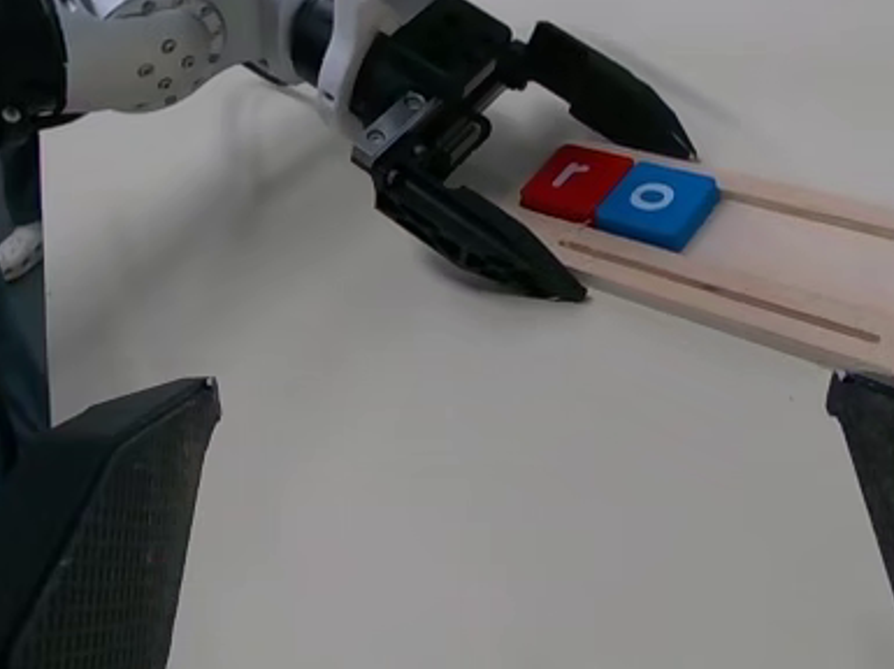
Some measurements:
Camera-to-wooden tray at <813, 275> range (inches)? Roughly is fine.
11

